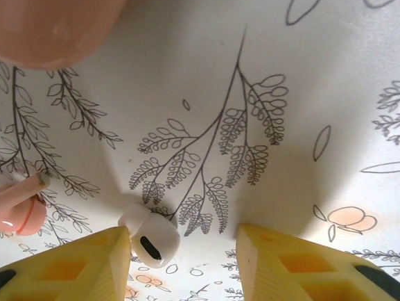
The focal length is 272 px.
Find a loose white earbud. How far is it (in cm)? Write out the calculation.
Location: (150, 238)
Opposite edges: (125, 210), (172, 257)
Size in the image = √((172 − 125)² + (257 − 210)²) = 66 px
True size ≈ 2.3 cm
Depth = focal length × true size / size in the image = 272 × 2.3 / 66 = 9.5 cm
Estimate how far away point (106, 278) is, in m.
0.07
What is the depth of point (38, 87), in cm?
6.9
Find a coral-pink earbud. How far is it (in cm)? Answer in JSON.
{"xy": [12, 207], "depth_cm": 9.2}
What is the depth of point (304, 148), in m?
0.07
